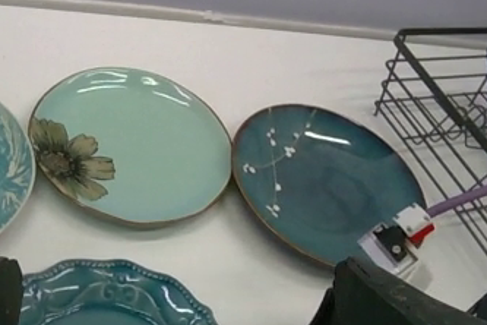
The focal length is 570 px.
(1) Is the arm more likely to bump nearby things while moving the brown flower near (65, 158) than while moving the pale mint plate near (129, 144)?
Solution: no
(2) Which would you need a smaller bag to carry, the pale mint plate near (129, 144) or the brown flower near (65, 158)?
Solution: the brown flower
